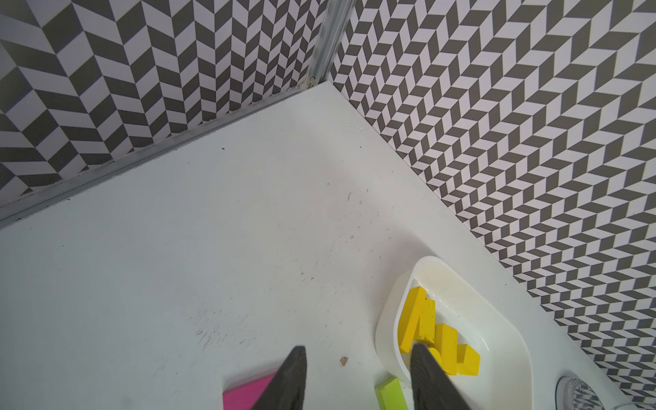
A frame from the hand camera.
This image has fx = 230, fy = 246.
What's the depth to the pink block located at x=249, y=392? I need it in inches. About 8.9 in
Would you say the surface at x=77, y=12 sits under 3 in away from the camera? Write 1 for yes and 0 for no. 0
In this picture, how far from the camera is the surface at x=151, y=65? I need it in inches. About 10.0 in
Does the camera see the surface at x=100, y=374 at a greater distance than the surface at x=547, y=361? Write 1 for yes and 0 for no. 0
